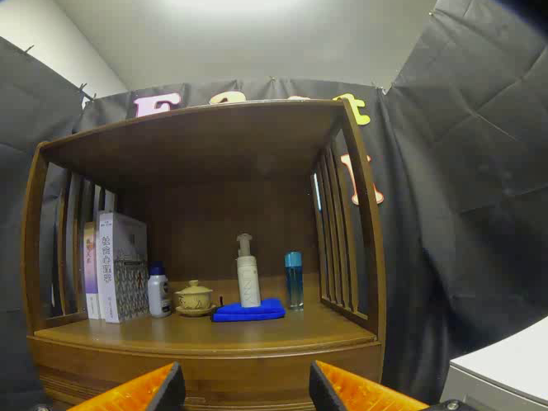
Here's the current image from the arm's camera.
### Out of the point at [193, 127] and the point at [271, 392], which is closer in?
the point at [271, 392]

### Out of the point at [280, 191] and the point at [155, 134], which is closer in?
the point at [155, 134]

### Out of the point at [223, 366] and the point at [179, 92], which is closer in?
the point at [223, 366]

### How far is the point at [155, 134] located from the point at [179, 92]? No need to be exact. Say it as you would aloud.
one hundred seven centimetres

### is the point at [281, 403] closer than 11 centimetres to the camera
no

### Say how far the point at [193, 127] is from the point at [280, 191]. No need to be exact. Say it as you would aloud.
thirty-five centimetres

